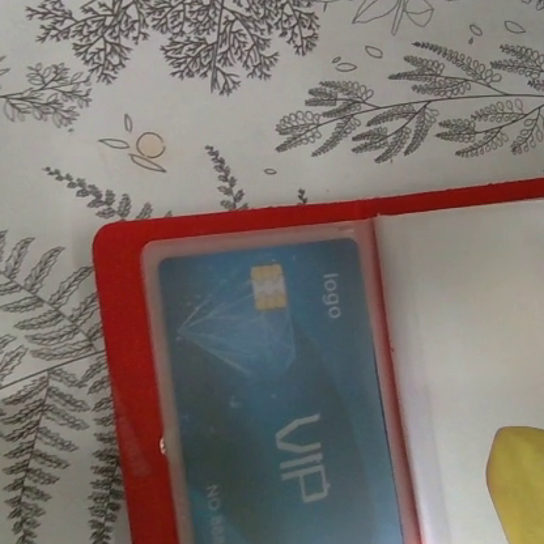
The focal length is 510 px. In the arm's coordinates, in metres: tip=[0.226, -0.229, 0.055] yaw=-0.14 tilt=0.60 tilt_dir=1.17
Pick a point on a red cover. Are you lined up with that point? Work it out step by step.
Red cover: pixel (119, 243)
Where the gripper would land if lowered straight down: (212, 429)
Error right in the image ~ -0.023 m
Error up in the image ~ 0.045 m
Image right, in the arm's axes = (cos(yaw), sin(yaw)) = (cos(-0.14), sin(-0.14)) = (0.990, -0.140)
Image up, in the arm's axes = (-sin(yaw), cos(yaw)) = (0.140, 0.990)
Move = error right * image right + error up * image up = -0.023 * (0.990, -0.140) + 0.045 * (0.140, 0.990) = (-0.016, 0.048) m
Target = tip + move = (0.226, -0.229) + (-0.016, 0.048) = (0.210, -0.181) m
Distance to move = sqrt((-0.016)**2 + 0.048**2) = 0.051 m
Lined up (within 0.02 m)? 0.051 >= 0.02, so no
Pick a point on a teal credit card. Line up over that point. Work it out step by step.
Teal credit card: pixel (285, 443)
Where the gripper would land if lowered straight down: (212, 429)
Error right in the image ~ 0.018 m
Error up in the image ~ -0.006 m
Image right, in the arm's axes = (cos(yaw), sin(yaw)) = (cos(-0.14), sin(-0.14)) = (0.990, -0.140)
Image up, in the arm's axes = (-sin(yaw), cos(yaw)) = (0.140, 0.990)
Move = error right * image right + error up * image up = 0.018 * (0.990, -0.140) + (-0.006) * (0.140, 0.990) = (0.017, -0.008) m
Target = tip + move = (0.226, -0.229) + (0.017, -0.008) = (0.243, -0.237) m
Distance to move = sqrt(0.017**2 + (-0.008)**2) = 0.019 m
Already lined up (within 0.02 m)? 0.019 < 0.02, so yes
